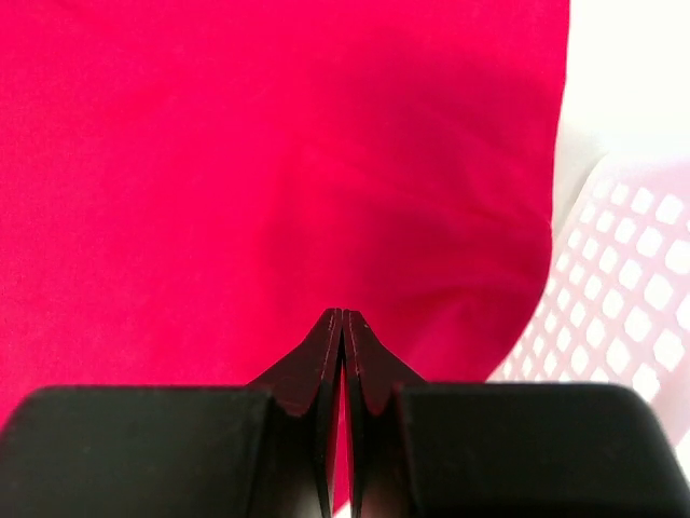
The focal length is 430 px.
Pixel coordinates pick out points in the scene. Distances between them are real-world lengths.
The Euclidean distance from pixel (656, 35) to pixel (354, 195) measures 13.2 cm.
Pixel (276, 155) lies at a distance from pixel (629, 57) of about 14.3 cm.
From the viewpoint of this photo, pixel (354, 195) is 16.7 cm away.
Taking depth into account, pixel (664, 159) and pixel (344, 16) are 14.3 cm apart.
